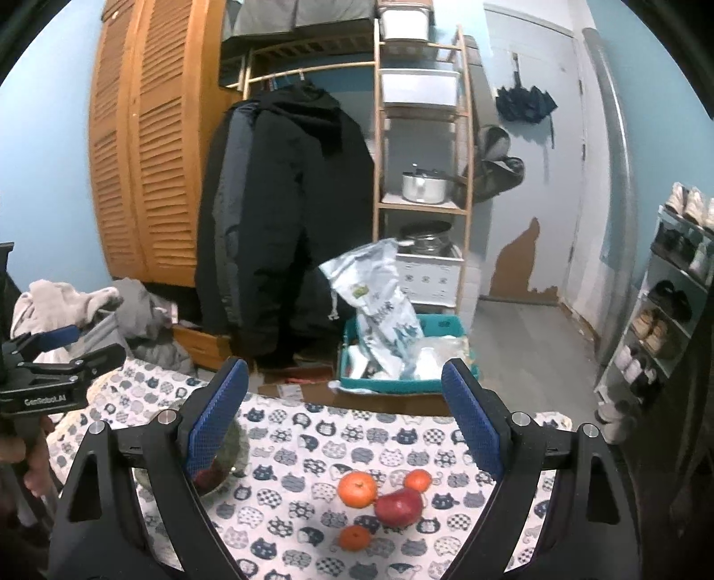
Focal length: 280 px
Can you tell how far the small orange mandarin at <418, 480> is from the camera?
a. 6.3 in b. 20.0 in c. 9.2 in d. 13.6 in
d
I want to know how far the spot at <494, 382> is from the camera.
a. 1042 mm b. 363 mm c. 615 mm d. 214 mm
a
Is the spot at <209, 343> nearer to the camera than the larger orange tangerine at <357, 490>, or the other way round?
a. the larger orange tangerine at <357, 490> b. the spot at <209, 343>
a
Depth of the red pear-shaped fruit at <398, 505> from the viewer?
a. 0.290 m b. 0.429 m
a
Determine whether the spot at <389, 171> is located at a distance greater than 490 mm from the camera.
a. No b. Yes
b
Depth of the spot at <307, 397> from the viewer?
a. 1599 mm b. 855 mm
b
